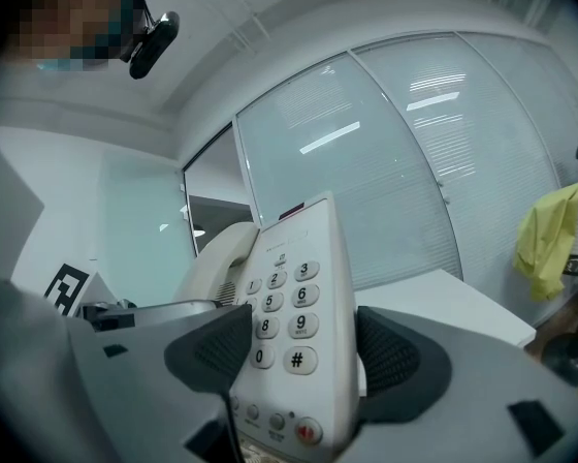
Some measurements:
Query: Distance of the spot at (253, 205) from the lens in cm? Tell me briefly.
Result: 105.5 cm or so.
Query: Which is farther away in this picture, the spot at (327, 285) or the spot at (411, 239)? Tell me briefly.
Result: The spot at (411, 239).
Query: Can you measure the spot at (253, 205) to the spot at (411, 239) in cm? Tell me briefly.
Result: Roughly 96.9 cm.
